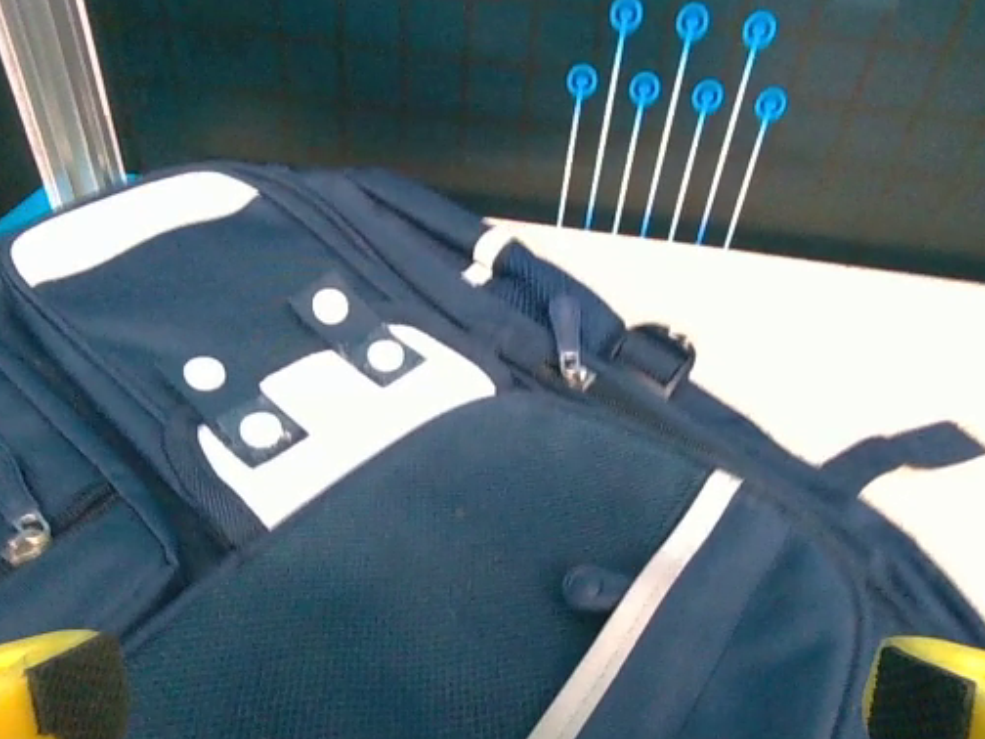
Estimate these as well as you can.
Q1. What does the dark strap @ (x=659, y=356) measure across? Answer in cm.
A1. 3.2 cm

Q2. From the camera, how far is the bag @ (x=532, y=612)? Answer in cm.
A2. 21.5 cm

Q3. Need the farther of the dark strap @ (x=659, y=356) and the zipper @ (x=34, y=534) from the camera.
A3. The dark strap

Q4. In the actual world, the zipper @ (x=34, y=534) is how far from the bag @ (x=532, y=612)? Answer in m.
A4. 0.148 m

